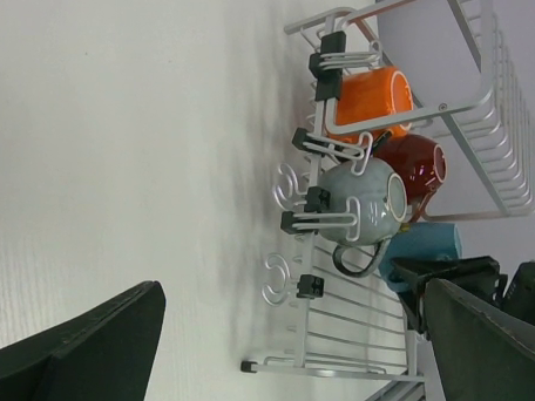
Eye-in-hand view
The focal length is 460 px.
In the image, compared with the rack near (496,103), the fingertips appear lower.
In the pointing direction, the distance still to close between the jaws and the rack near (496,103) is 11.6 in.
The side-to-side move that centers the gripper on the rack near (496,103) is 7.6 in to the right.
